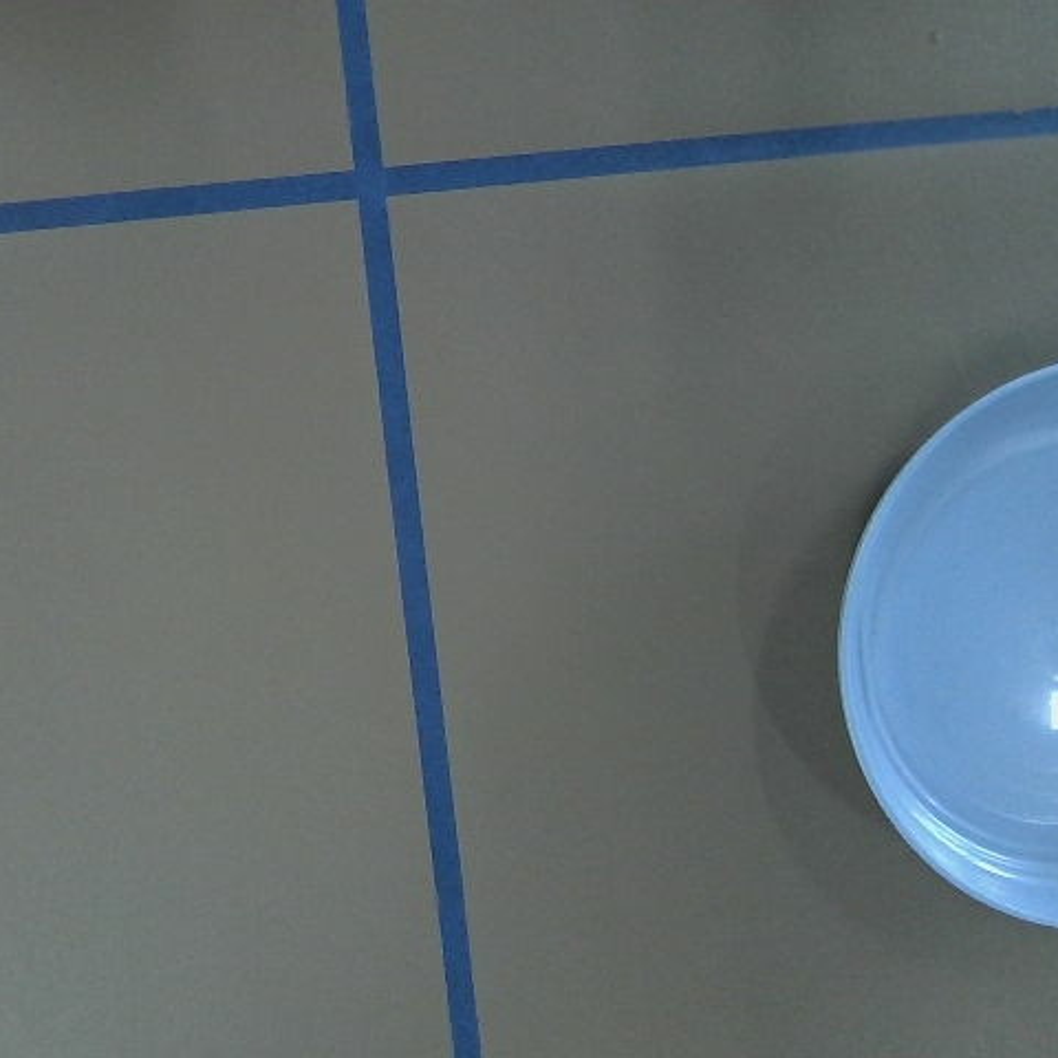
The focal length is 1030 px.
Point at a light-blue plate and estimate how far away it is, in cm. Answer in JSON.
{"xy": [1001, 664], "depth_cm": 37.7}
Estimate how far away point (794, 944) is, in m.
0.383
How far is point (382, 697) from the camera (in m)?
0.368
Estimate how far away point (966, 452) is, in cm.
36.5
